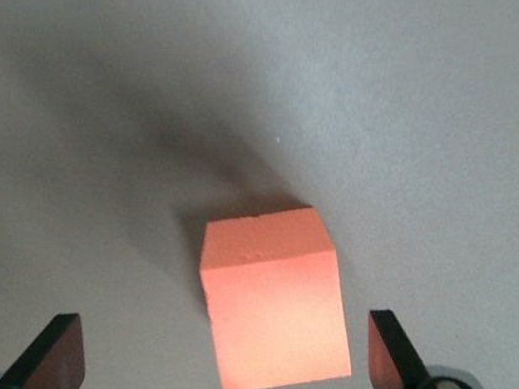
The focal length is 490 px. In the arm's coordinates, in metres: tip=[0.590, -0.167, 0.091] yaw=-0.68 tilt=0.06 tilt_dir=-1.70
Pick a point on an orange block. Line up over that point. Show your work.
Orange block: at (268, 267)
Going straight down, the gripper lands at: (228, 270)
Offset right in the picture ≈ 0.016 m
Offset up in the picture ≈ 0.000 m
Picture right, in the arm's axes = (cos(yaw), sin(yaw)) = (cos(-0.68), sin(-0.68)) = (0.778, -0.629)
Picture up, in the arm's axes = (-sin(yaw), cos(yaw)) = (0.629, 0.778)
Move = offset right * picture right + offset up * picture up = 0.016 * (0.778, -0.629) + 0.000 * (0.629, 0.778) = (0.012, -0.010) m
Goal = tip + move = (0.590, -0.167) + (0.012, -0.010) = (0.602, -0.177) m
Length of the move = sqrt(0.012^2 + (-0.010)^2) = 0.016 m
Already lined up (within 0.02 m)? 0.016 < 0.02, so yes
